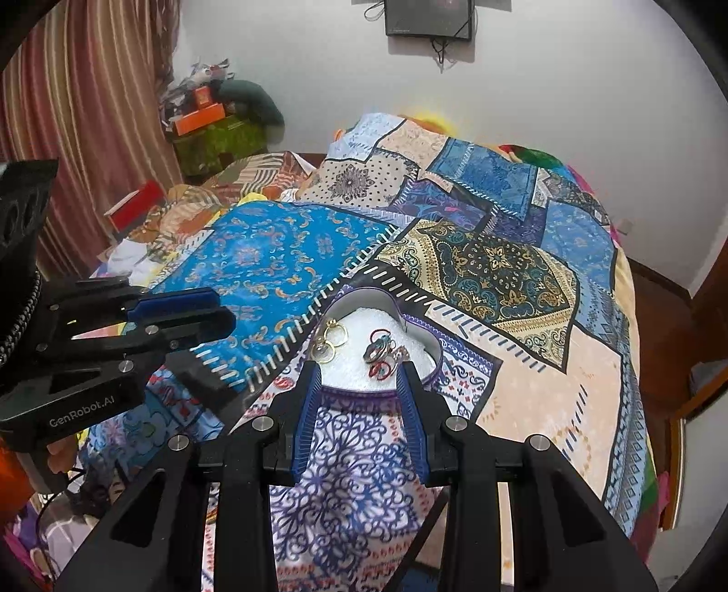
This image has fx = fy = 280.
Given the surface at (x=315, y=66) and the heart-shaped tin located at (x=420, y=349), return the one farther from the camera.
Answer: the surface at (x=315, y=66)
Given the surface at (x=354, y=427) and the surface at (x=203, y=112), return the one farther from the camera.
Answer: the surface at (x=203, y=112)
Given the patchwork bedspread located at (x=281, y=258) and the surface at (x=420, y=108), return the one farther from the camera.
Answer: the surface at (x=420, y=108)
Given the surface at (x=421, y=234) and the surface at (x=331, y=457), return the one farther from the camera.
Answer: the surface at (x=421, y=234)
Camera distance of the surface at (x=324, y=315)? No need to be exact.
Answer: 22 centimeters
